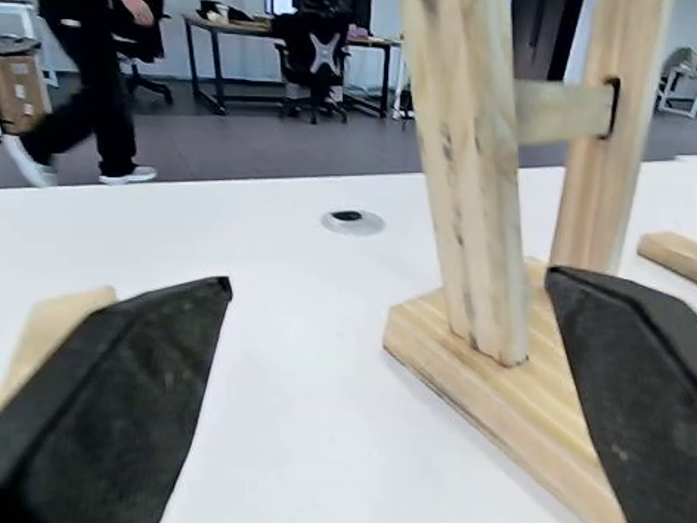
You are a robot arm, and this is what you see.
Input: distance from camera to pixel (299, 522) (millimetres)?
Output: 168 mm.
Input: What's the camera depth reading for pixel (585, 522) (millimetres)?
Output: 172 mm.
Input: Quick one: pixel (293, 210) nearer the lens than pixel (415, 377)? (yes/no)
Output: No.
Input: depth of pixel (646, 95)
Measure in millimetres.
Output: 209 mm.
